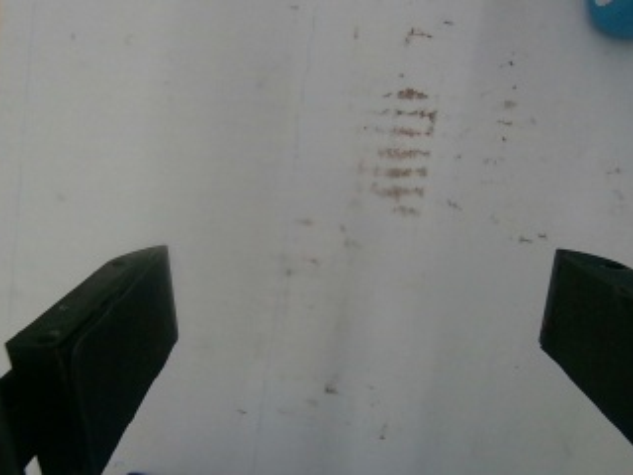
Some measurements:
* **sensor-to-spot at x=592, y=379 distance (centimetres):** 7.5
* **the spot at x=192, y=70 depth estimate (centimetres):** 25.9
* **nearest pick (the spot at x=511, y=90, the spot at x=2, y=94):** spot at x=511, y=90
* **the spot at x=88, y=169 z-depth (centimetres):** 27.1
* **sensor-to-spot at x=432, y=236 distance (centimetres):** 24.8
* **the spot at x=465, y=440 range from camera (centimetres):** 25.3
